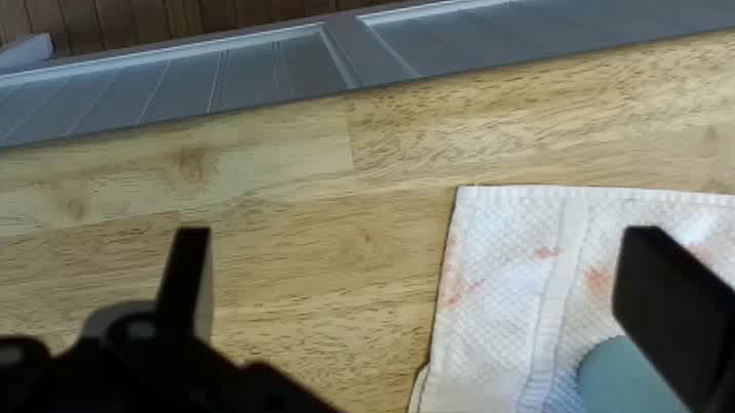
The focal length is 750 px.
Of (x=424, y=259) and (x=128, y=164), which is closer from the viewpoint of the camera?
(x=128, y=164)

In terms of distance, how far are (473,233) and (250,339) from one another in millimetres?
142

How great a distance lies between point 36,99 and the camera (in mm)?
700

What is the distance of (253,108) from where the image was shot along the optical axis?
1.287ft

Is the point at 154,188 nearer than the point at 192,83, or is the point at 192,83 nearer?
the point at 154,188

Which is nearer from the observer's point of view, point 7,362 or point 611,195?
point 7,362

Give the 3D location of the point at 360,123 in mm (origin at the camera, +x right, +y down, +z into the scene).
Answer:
(-4, -44, 398)

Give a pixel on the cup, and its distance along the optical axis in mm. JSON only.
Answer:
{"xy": [629, 387], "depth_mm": 438}

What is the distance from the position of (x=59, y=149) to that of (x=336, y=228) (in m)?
0.16

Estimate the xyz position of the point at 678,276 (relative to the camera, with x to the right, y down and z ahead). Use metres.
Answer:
(0.055, 0.012, 0.144)

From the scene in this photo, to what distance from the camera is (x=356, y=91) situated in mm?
398

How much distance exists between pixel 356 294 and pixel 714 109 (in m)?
0.21

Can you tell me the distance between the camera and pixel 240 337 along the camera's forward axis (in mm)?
439

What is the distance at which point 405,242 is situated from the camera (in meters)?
0.43

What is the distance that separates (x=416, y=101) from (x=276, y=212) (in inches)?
3.79

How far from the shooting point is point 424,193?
41.8cm

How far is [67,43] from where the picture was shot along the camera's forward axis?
1.30m

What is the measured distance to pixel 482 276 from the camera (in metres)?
0.44
